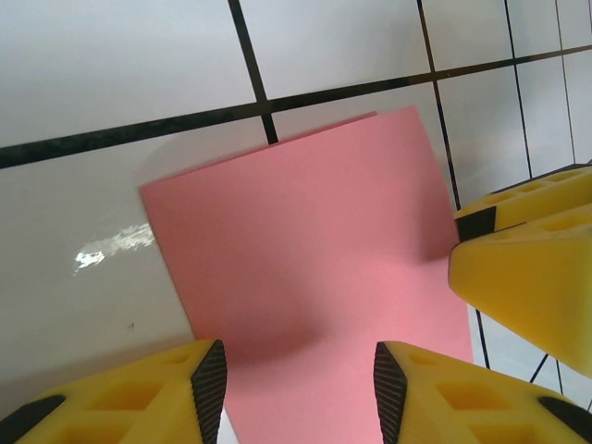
Along the approach direction, how far must the gripper still advance to reach the pink paper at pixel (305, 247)? A rough figure will do. Use a full sentence. Answer: The pink paper lies ahead of the gripper tips, along the gripper axis, by 3 cm.
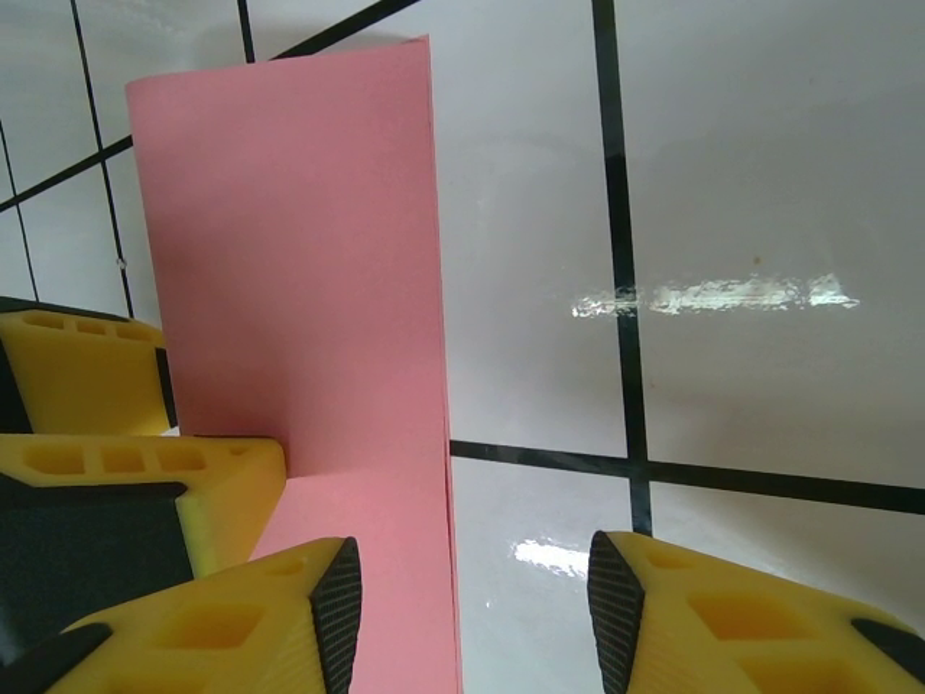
Along the approach direction, how far must the gripper still advance to reach the pink paper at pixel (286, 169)? A rough figure will do. Use a full sentence. Answer: The pink paper lies ahead of the gripper tips, along the gripper axis, by 8 cm.
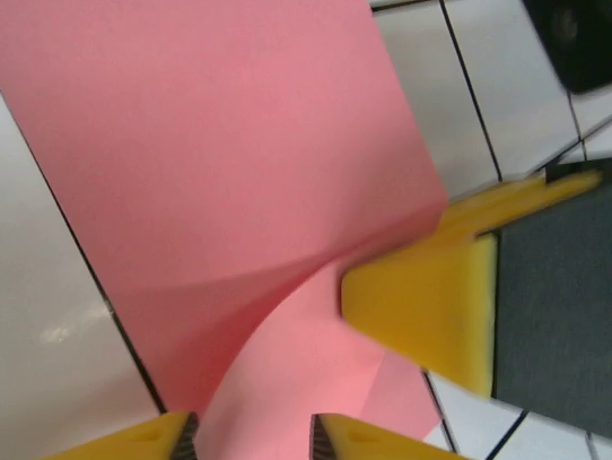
Along the approach direction, how far must the gripper still advance to reach the pink sheet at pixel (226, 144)? A rough figure will do. Use a full sentence. Answer: The pink sheet lies ahead of the gripper tips, along the gripper axis, by 8 cm.
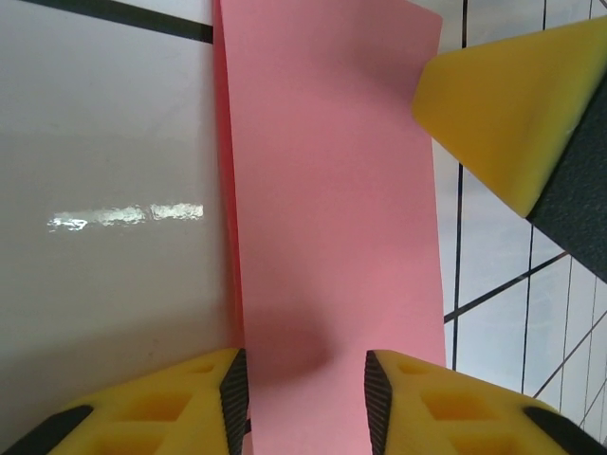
Along the approach direction, how far must the gripper still advance to reach the pink paper at pixel (338, 237)? A rough figure will do. Use a full sentence. Answer: The pink paper at pixel (338, 237) lies ahead of the gripper tips, along the gripper axis, by 3 cm.
